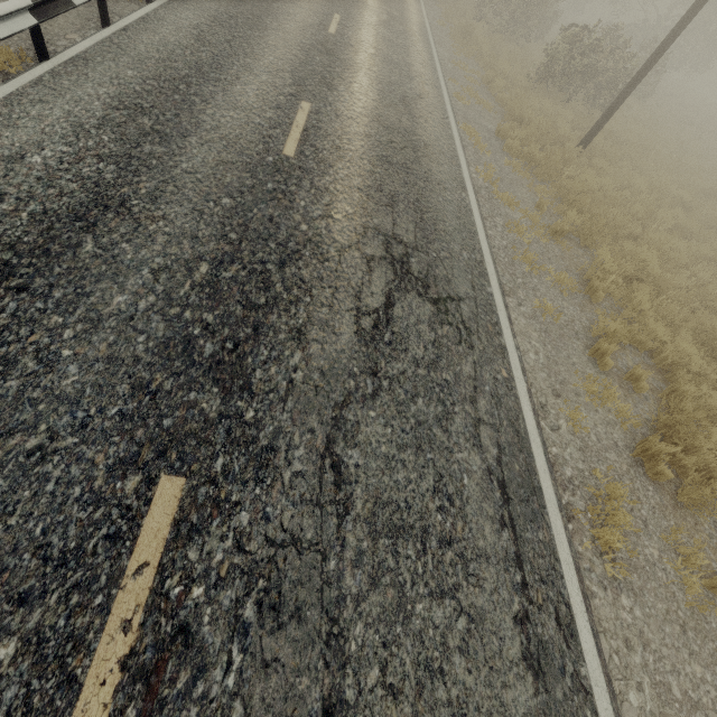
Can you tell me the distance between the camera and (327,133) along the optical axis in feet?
21.7

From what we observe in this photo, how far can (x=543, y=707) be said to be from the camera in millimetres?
2695

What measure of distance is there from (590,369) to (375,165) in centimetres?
506

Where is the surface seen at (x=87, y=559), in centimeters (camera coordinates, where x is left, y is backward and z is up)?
(172, -229, -128)

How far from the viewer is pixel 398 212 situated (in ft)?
19.4

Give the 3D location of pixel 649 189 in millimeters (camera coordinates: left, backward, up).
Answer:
(-9104, -11227, 5280)

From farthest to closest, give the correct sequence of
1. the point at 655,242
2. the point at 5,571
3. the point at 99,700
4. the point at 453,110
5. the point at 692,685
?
1. the point at 453,110
2. the point at 655,242
3. the point at 692,685
4. the point at 5,571
5. the point at 99,700

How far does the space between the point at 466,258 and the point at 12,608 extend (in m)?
6.21

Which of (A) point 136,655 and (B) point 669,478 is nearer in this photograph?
(A) point 136,655

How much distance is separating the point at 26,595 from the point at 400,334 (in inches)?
147

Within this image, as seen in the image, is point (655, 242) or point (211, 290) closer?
point (211, 290)

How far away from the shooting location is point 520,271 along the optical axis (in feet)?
21.6

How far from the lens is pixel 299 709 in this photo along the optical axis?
7.26 ft

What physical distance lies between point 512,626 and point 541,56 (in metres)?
27.3

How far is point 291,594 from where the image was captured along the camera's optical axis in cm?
253

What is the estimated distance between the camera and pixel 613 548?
3.71 m

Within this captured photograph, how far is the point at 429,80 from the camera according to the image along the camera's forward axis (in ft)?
35.9

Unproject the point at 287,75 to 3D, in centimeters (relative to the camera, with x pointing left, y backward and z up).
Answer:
(149, -753, 594)

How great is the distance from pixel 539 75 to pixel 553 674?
2065 centimetres

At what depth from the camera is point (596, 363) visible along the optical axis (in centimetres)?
573

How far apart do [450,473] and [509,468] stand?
2.49 feet

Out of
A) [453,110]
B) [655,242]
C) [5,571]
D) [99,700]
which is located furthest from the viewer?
[453,110]

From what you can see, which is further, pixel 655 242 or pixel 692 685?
pixel 655 242
